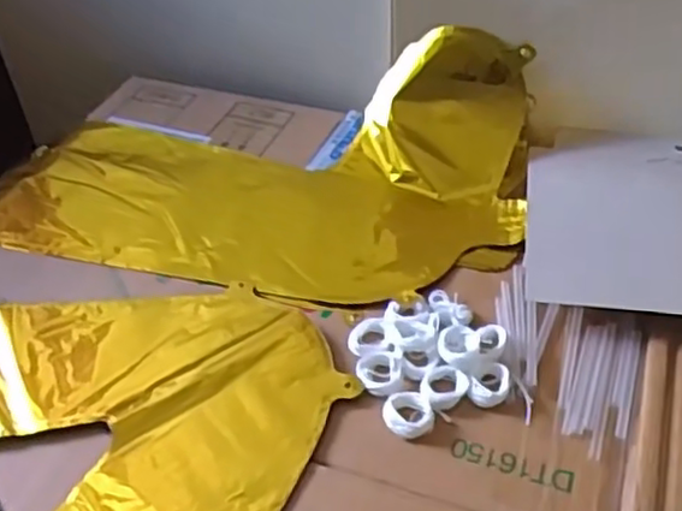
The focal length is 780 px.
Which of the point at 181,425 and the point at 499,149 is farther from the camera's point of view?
the point at 499,149

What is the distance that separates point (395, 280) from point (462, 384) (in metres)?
0.098

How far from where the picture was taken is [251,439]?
1.371 ft

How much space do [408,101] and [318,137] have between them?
8.4cm

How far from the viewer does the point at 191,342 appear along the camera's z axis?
1.546 feet

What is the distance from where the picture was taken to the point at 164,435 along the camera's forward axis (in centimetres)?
42.1

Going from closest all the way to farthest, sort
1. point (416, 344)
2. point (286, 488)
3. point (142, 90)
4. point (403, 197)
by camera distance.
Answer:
point (286, 488) → point (416, 344) → point (403, 197) → point (142, 90)

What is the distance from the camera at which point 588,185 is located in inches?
21.64

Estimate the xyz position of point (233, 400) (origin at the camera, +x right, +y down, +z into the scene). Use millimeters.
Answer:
(-60, 81, 437)

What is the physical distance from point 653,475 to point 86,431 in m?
0.303

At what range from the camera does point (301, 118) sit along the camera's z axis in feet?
2.191

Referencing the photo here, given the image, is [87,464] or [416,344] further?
[416,344]

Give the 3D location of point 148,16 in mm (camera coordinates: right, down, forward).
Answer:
(-232, -289, 948)

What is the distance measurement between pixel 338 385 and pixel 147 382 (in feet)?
0.360

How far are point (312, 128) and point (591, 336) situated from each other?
298 millimetres

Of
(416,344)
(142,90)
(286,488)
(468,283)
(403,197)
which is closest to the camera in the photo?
(286,488)

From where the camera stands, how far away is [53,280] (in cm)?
53.1

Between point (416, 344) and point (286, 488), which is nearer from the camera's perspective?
point (286, 488)

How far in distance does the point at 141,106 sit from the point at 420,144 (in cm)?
25.8

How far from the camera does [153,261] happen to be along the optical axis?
0.539m

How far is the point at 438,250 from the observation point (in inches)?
21.11

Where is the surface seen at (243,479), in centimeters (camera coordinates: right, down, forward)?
(-5.0, 11.4, 39.9)

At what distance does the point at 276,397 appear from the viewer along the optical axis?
17.22 inches
